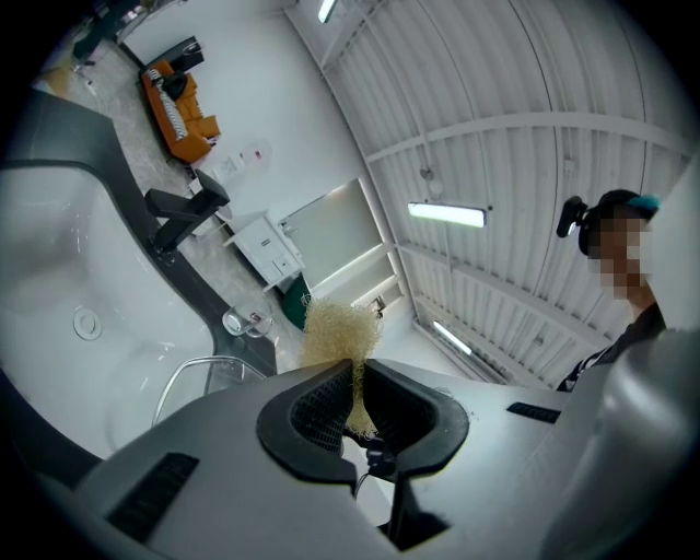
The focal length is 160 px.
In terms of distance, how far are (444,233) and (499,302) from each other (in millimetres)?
1389

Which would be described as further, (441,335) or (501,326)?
(441,335)

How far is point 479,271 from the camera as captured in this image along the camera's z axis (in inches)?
84.33

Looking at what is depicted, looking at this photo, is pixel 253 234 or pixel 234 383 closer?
pixel 234 383

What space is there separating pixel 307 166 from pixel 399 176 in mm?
1566

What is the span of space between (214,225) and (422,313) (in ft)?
17.64

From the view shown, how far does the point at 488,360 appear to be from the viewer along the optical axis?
2960 mm

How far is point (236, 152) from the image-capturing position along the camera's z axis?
1.68 metres

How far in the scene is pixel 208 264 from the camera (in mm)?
1433

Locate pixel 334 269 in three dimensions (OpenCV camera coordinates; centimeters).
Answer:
(-47.7, -19.8, 360.0)

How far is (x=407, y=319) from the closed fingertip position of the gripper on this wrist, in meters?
5.53

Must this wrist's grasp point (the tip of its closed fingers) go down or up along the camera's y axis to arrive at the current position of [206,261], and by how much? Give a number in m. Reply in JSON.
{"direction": "up", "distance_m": 0.231}

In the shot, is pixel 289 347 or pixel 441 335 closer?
pixel 289 347

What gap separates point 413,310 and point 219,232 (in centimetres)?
529.1

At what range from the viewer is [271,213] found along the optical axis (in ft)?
8.31

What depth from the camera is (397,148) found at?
1920mm

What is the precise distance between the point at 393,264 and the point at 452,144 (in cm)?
298.1

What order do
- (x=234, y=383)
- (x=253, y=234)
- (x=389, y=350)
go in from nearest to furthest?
1. (x=234, y=383)
2. (x=253, y=234)
3. (x=389, y=350)

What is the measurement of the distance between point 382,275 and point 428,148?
3.00 meters

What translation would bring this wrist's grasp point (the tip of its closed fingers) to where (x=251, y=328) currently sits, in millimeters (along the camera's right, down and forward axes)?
(-259, 67, 239)

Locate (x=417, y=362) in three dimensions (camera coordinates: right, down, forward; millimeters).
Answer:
(1821, 2504, 4464)

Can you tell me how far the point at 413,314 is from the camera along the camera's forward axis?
5.25 metres

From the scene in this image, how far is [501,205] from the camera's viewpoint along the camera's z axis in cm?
133.7

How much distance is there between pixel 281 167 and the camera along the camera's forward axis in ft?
7.50

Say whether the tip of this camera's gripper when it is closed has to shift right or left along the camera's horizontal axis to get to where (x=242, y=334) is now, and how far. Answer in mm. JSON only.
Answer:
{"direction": "left", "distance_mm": 291}

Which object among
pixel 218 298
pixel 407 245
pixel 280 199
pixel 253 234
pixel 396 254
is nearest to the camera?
pixel 218 298

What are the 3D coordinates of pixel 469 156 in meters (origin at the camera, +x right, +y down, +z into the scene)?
(1.207, -1.295, 1.317)
